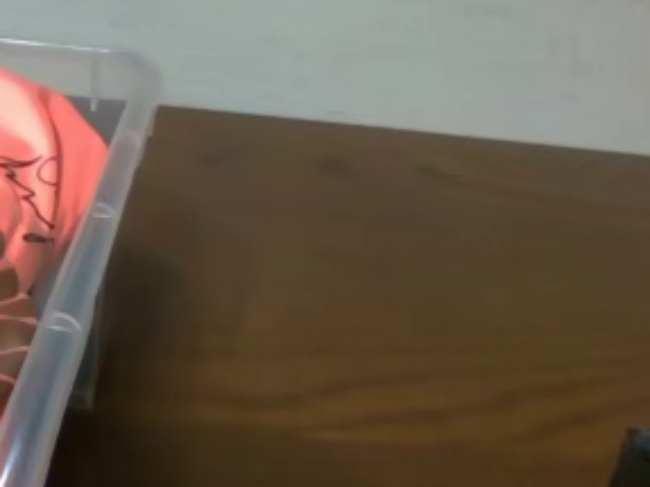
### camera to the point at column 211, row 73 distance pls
Its depth is about 58.8 cm.

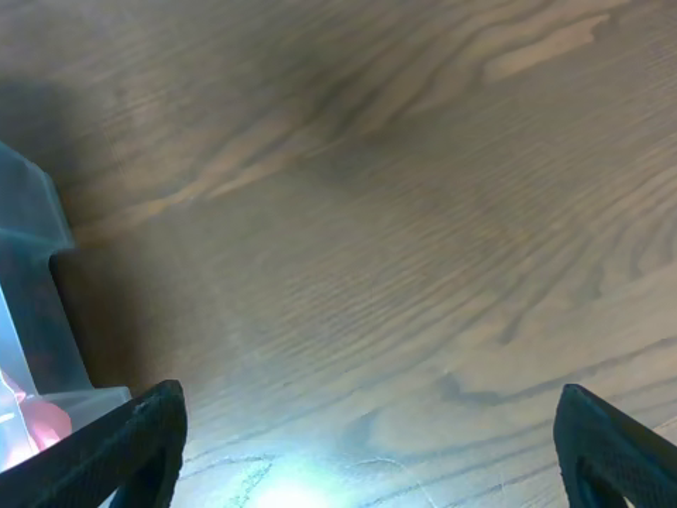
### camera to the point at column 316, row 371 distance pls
Its depth is about 31.6 cm.

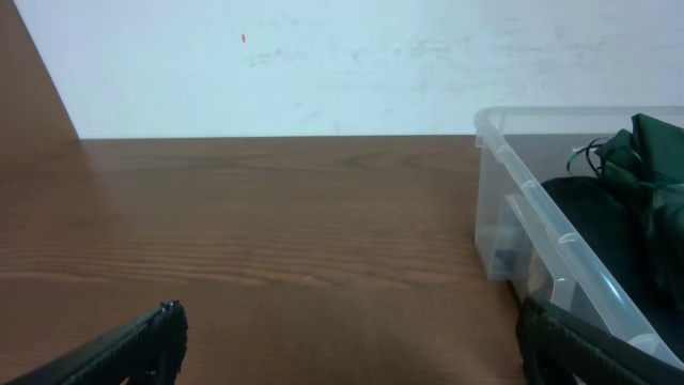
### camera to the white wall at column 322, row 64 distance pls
Its depth is about 55.6 cm.

